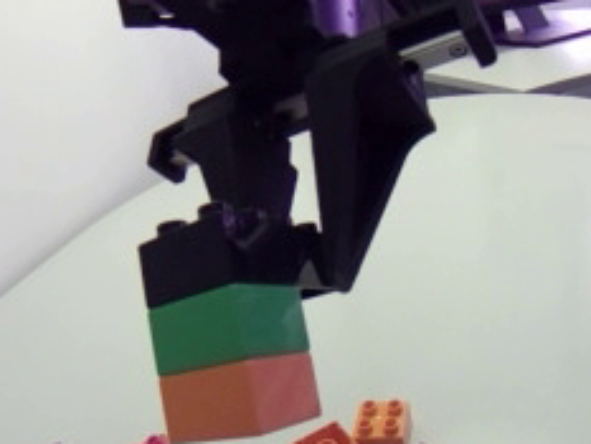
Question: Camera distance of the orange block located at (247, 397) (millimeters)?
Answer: 147

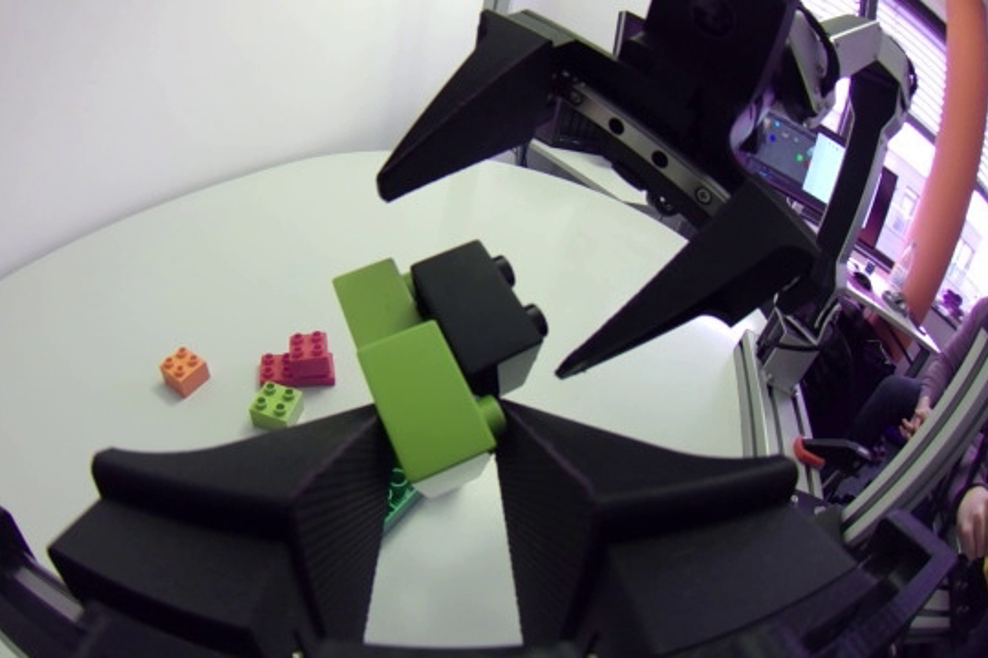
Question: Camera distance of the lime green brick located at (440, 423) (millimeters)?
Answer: 85

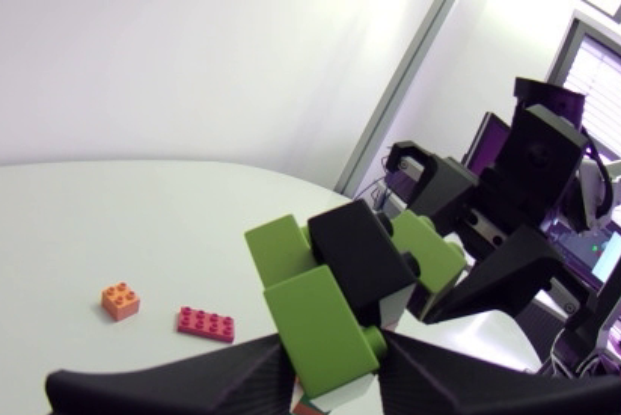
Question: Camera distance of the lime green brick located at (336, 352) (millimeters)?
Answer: 84

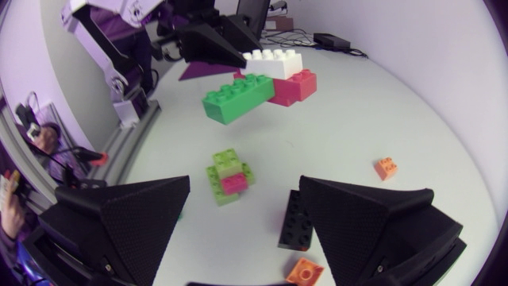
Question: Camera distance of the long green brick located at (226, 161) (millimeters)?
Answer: 229

